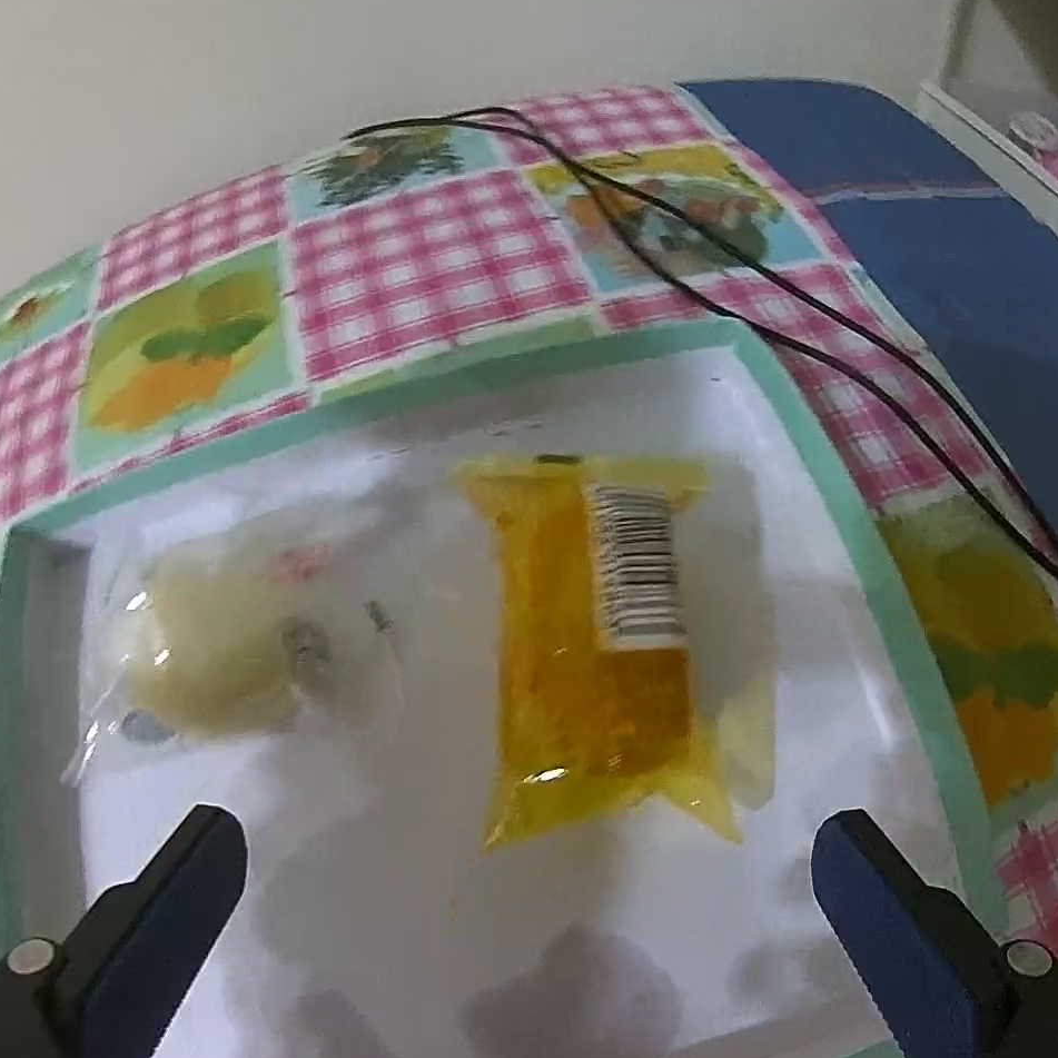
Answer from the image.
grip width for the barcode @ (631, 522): 2.0 cm
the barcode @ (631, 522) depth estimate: 16.4 cm
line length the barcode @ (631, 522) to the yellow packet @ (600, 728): 5.0 cm
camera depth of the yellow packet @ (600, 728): 15.5 cm
